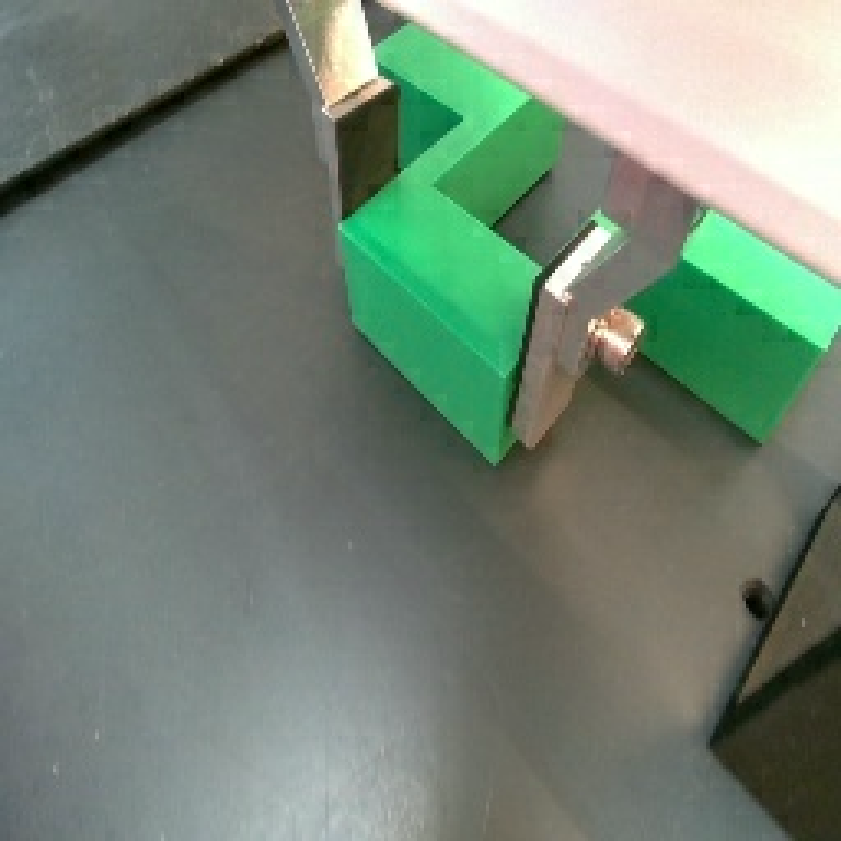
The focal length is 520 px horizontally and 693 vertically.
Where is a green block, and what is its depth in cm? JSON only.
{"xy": [445, 300], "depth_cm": 14.1}
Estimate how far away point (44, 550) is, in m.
0.138
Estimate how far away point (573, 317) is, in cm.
11.4
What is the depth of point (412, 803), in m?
0.106
